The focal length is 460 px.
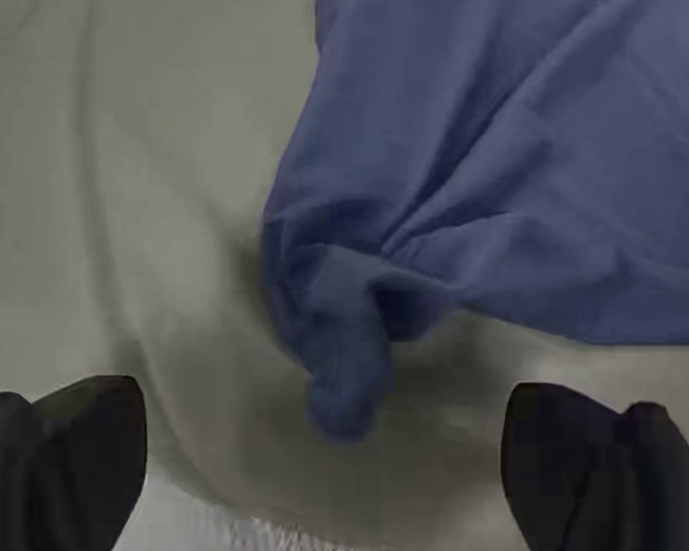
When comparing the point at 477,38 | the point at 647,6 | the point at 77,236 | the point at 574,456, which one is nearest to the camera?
the point at 574,456

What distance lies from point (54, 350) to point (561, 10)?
337mm

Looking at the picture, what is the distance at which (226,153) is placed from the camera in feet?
0.58

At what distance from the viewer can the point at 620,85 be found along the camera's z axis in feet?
0.76

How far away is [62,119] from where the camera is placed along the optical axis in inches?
6.73

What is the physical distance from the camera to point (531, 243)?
16.7 centimetres

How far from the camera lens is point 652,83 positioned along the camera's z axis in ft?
0.78

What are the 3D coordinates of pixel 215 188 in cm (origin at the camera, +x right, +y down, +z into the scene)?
(-4.9, -3.2, 16.8)

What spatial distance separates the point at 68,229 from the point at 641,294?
0.749ft

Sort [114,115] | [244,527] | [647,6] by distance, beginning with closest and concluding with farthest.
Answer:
[244,527] → [114,115] → [647,6]

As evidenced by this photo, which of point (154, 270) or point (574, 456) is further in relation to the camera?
point (154, 270)

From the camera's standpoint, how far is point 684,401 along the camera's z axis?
156mm

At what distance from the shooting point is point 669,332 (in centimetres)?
16.6

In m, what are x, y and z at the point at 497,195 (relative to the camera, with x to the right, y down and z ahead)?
(0.063, -0.031, 0.180)

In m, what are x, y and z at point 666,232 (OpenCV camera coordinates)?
(0.156, -0.014, 0.188)

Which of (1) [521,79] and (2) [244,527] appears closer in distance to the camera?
(2) [244,527]

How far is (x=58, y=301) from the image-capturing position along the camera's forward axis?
0.14 meters

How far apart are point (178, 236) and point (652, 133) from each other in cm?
25.3

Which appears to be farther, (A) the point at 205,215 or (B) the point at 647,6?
(B) the point at 647,6

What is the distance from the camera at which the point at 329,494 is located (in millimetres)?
133

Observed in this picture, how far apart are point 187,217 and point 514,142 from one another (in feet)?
0.46

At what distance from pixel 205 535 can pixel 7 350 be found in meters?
0.09
